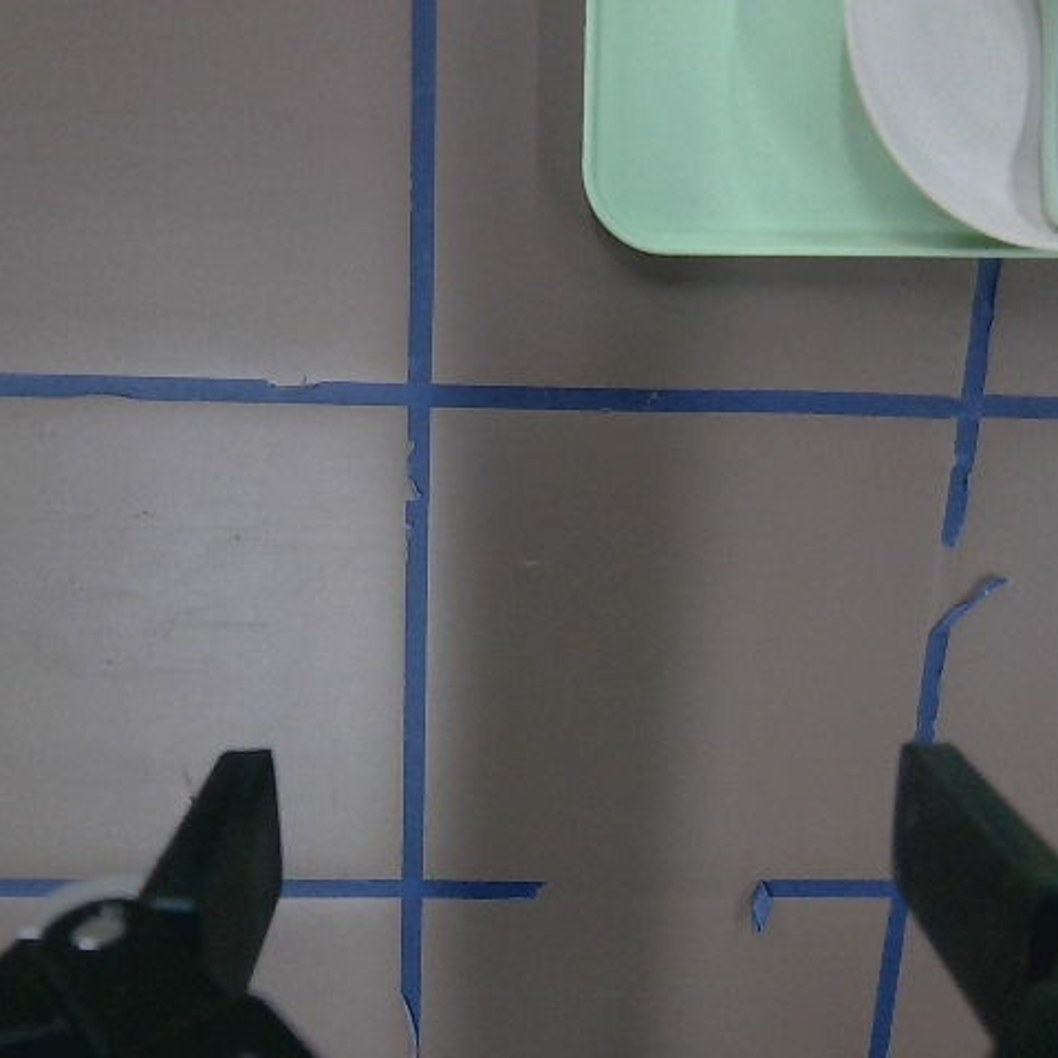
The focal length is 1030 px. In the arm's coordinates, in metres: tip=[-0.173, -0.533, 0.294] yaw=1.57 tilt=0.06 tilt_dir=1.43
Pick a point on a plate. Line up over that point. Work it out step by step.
Plate: at (944, 67)
Going straight down, the gripper lands at: (512, 471)
Gap right in the image ≈ 0.174 m
Gap up in the image ≈ 0.160 m
Image right, in the arm's axes = (cos(yaw), sin(yaw)) = (cos(1.57), sin(1.57)) = (0.001, 1.000)
Image up, in the arm's axes = (-sin(yaw), cos(yaw)) = (-1.000, 0.001)
Move = gap right * image right + gap up * image up = 0.174 * (0.001, 1.000) + 0.160 * (-1.000, 0.001) = (-0.160, 0.174) m
Goal = tip + move = (-0.173, -0.533) + (-0.160, 0.174) = (-0.333, -0.359) m
Length of the move = sqrt((-0.160)^2 + 0.174^2) = 0.236 m
Already lined up (within 0.02 m)? 0.236 >= 0.02, so no
